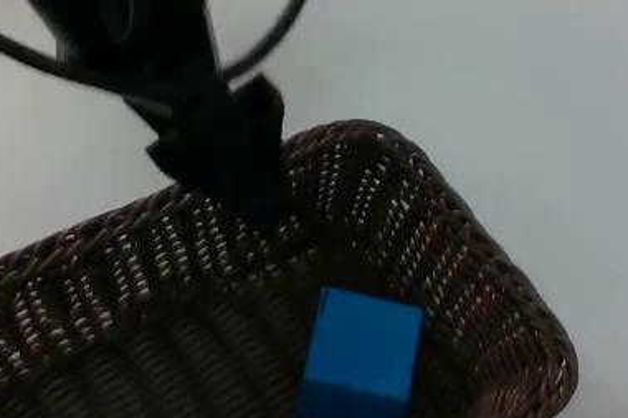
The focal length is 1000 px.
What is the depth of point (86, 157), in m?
0.59
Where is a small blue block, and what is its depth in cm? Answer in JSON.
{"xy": [356, 389], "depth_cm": 46.2}
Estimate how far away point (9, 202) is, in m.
0.56
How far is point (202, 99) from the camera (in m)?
0.39
